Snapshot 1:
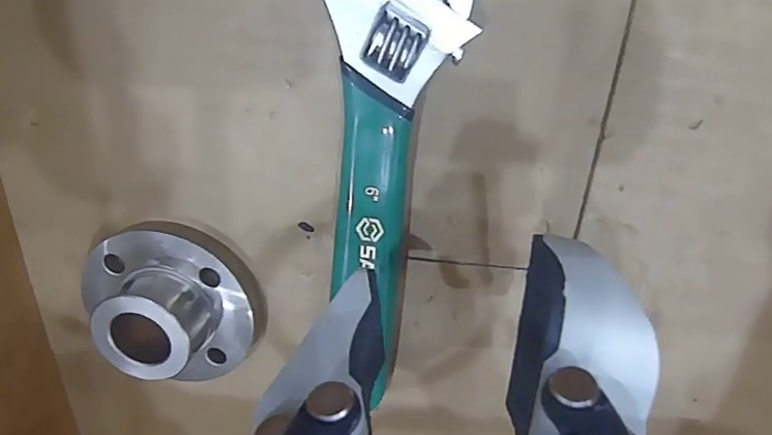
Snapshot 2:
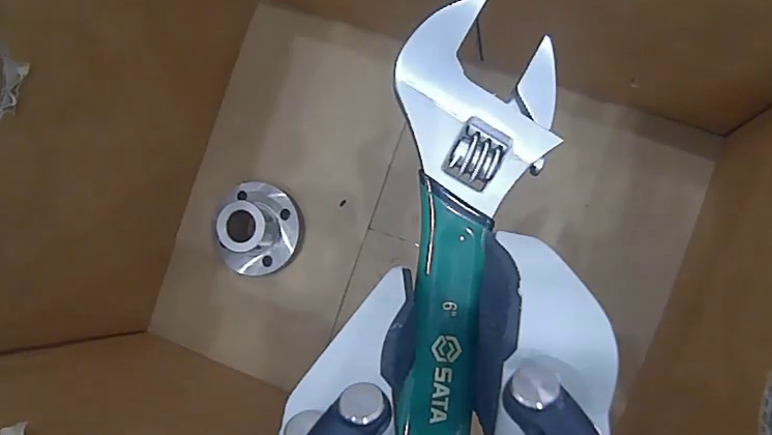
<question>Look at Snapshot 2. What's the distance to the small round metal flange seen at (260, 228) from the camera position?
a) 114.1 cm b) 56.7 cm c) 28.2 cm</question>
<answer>c</answer>
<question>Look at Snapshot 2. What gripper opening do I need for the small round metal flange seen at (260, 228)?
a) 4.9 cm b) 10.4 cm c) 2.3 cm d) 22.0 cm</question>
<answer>a</answer>
